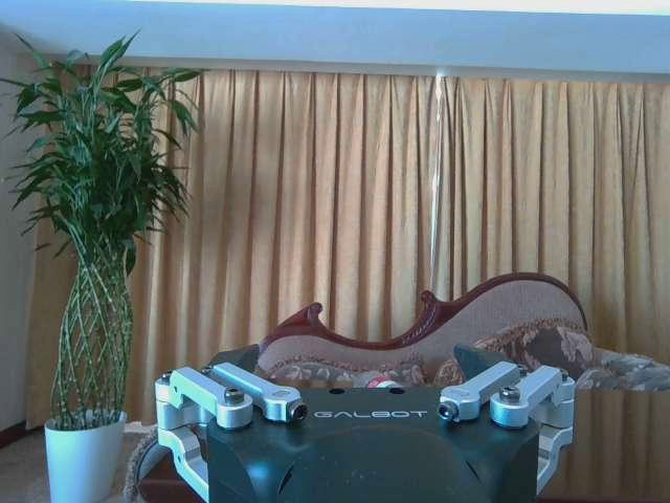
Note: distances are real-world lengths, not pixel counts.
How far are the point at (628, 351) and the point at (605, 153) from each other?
about 1.27 metres
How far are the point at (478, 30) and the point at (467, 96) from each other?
about 0.68 metres
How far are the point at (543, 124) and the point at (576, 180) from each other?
about 0.43 metres
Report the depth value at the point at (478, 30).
about 2.02 metres
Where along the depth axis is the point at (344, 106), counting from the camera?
about 2.64 metres
